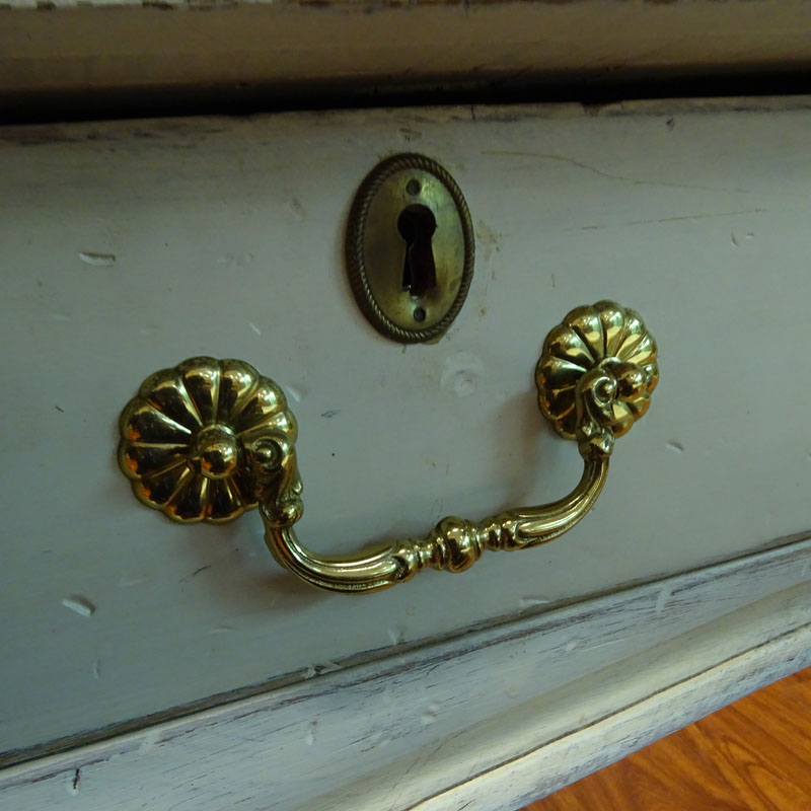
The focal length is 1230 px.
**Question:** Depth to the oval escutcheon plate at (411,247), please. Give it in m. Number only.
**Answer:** 0.278

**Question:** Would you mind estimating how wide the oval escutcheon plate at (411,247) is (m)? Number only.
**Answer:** 0.029

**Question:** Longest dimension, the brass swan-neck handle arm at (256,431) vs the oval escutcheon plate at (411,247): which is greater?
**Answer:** brass swan-neck handle arm

